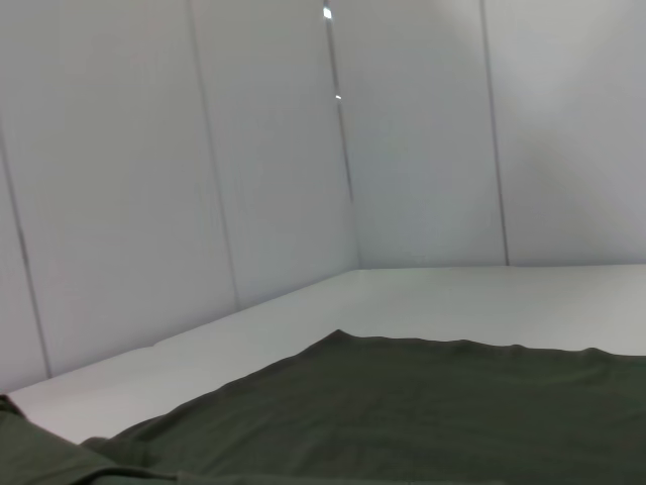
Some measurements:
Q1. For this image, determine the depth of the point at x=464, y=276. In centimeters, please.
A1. 119.5 centimeters.

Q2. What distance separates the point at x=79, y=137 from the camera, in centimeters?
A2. 97.7 centimeters.

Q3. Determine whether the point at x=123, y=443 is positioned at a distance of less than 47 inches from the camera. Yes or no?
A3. Yes.

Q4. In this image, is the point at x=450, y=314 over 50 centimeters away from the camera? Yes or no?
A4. Yes.

